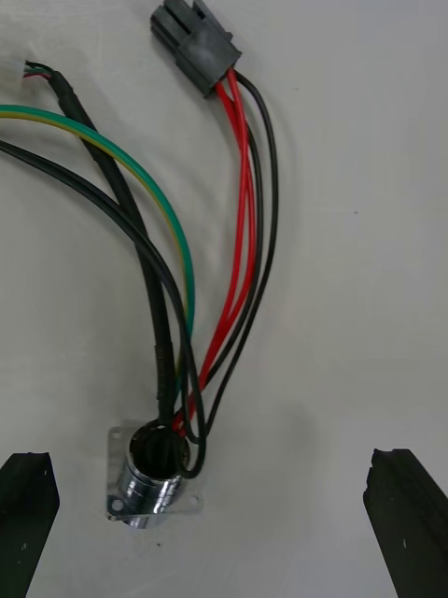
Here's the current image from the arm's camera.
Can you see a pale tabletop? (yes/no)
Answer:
Yes.
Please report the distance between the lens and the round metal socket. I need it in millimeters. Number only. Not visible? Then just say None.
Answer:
132
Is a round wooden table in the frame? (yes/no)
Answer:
No.
